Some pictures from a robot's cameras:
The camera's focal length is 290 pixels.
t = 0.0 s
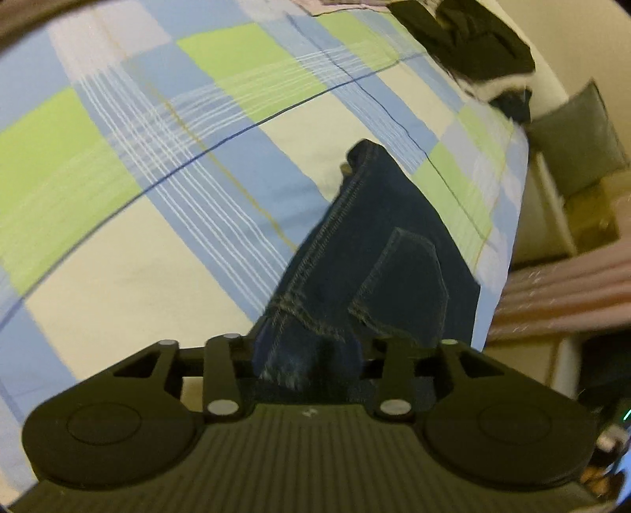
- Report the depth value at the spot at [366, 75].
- 17.2 inches
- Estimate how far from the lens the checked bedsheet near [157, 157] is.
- 9.5 inches
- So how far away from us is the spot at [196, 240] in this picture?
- 9.5 inches
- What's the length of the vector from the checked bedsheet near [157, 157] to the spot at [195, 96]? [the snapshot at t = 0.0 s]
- 3.5 inches
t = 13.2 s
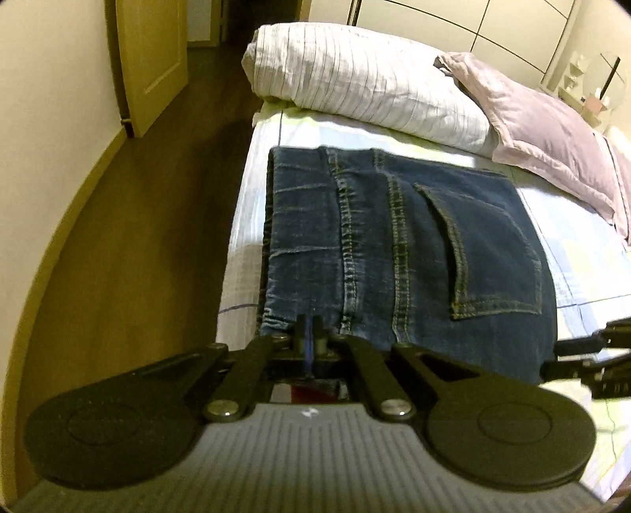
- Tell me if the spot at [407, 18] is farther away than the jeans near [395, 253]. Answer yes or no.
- yes
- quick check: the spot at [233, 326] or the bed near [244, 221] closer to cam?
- the spot at [233, 326]
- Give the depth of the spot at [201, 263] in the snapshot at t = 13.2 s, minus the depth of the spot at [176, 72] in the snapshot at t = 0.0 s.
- 26.1 inches
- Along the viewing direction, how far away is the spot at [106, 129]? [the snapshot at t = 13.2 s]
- 41.8 inches
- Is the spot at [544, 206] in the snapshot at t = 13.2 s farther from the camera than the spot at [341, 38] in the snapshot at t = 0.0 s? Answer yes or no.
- yes
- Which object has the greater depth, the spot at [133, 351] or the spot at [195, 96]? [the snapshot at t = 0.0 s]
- the spot at [195, 96]
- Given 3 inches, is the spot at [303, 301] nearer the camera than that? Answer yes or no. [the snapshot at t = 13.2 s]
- no
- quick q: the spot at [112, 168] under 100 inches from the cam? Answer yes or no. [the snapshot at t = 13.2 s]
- yes
